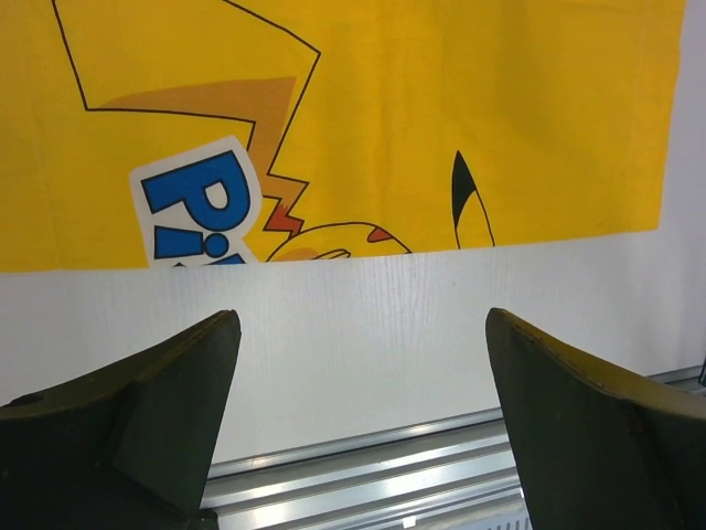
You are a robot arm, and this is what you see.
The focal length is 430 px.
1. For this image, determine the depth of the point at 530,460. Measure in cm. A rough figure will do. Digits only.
11
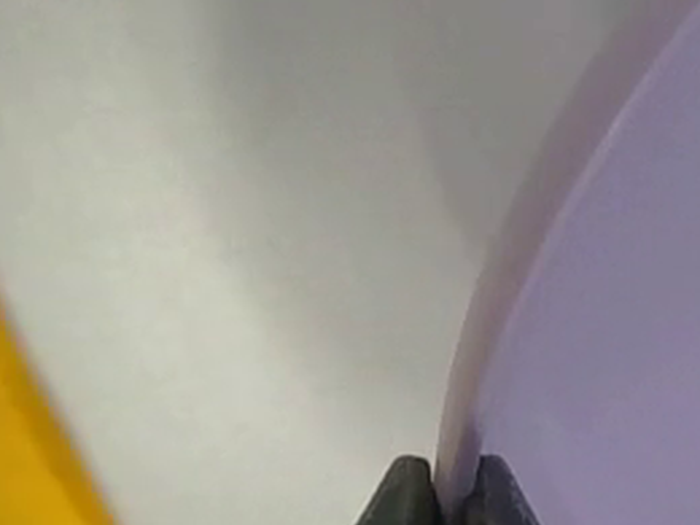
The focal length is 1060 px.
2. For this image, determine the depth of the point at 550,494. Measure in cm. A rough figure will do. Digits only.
16
